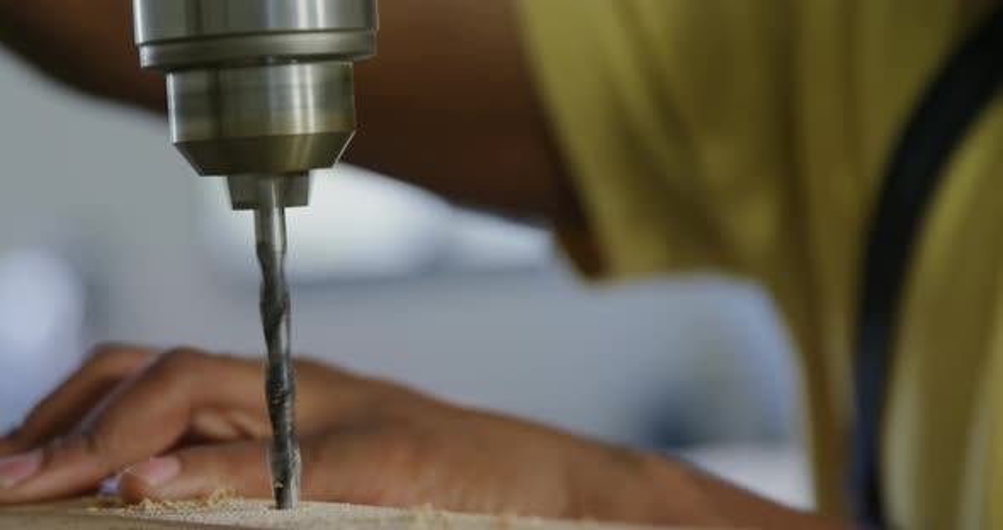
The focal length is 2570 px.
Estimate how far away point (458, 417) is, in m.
0.79
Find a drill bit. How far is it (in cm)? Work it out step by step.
Position in the image: (276, 343)
Opposite edges: (269, 177), (286, 507)
Size in the image = √((286 − 269)² + (507 − 177)²) = 330 px
Actual size ≈ 8.0 cm
Distance = focal length × actual size / size in the image = 2570 × 8.0 / 330 = 62.3 cm
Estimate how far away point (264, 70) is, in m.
0.57
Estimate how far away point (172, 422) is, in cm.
73.6
